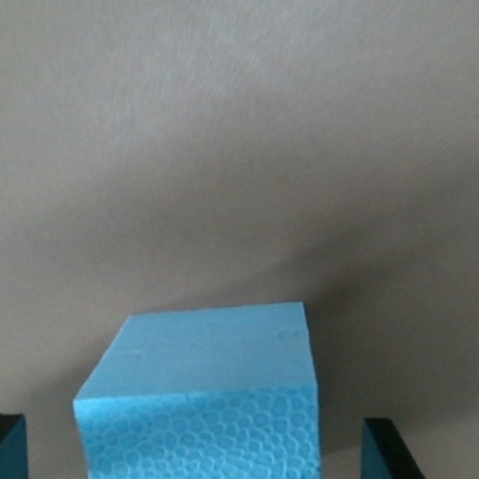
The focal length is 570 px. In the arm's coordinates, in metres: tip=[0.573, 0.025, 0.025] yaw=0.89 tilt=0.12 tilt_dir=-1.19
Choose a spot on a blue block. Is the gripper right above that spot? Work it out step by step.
Blue block: at (196, 412)
Spot straight below the gripper: (196, 428)
Offset right in the picture ~ 0.004 m
Offset up in the picture ~ 0.021 m
Picture right, in the arm's axes = (cos(yaw), sin(yaw)) = (cos(0.89), sin(0.89)) = (0.629, 0.777)
Picture up, in the arm's axes = (-sin(yaw), cos(yaw)) = (-0.777, 0.629)
Move = offset right * picture right + offset up * picture up = 0.004 * (0.629, 0.777) + 0.021 * (-0.777, 0.629) = (-0.014, 0.016) m
New position = tip + move = (0.573, 0.025) + (-0.014, 0.016) = (0.559, 0.041) m
Distance to move = sqrt((-0.014)**2 + 0.016**2) = 0.021 m
Lined up (within 0.02 m)? 0.021 >= 0.02, so no
